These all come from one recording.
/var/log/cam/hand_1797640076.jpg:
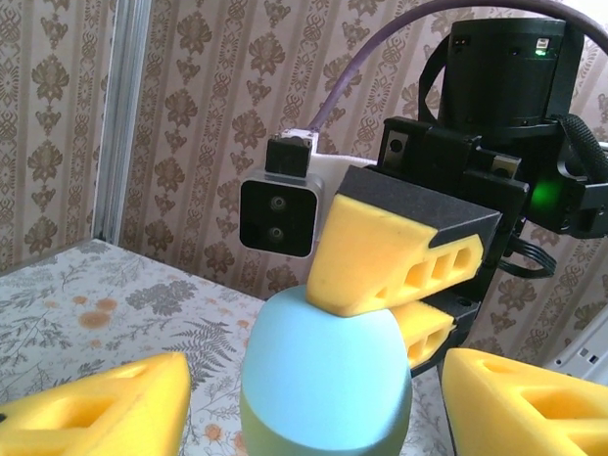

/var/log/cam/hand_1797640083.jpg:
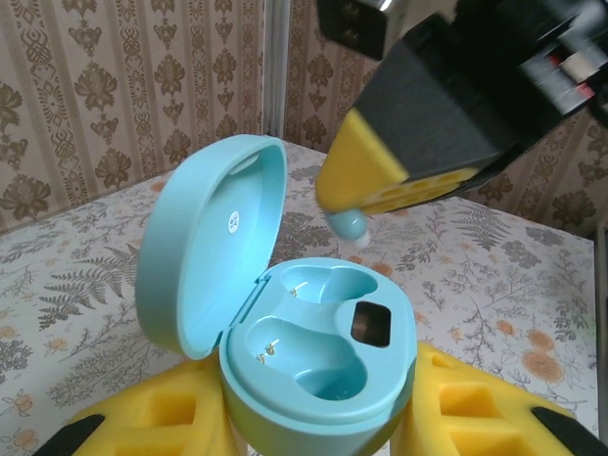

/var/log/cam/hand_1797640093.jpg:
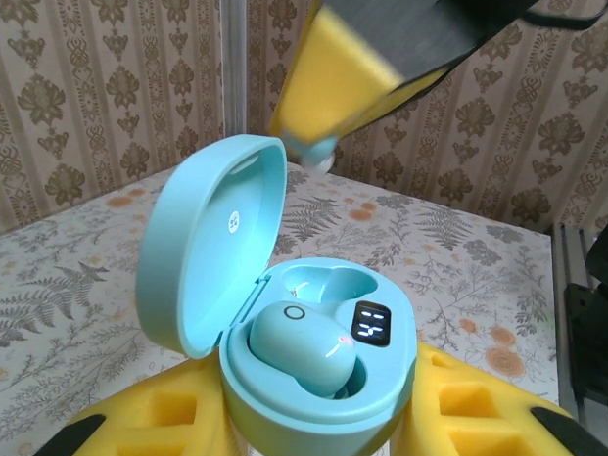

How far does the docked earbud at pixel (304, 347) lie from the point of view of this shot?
The camera is 2.8 in from the docked earbud at pixel (304, 347).
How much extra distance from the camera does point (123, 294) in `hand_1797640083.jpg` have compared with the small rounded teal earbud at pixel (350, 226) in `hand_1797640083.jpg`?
Something like 11.1 in.
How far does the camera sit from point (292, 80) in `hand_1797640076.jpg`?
It's roughly 26.6 in from the lens.
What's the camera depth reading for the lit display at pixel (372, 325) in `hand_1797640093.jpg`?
Estimated at 3.4 in.
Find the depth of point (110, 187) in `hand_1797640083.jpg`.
Point (110, 187) in `hand_1797640083.jpg` sits about 26.4 in away.
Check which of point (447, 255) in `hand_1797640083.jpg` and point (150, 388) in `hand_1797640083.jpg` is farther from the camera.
Point (447, 255) in `hand_1797640083.jpg` is more distant.
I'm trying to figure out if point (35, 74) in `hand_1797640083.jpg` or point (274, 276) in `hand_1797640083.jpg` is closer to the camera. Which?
Point (274, 276) in `hand_1797640083.jpg`.
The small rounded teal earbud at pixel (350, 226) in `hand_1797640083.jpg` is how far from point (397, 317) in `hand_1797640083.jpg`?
Estimated: 3.0 in.
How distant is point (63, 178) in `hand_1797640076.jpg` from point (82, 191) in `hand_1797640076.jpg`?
Estimated: 2.4 in.
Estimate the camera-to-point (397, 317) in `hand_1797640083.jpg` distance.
The depth is 3.4 in.
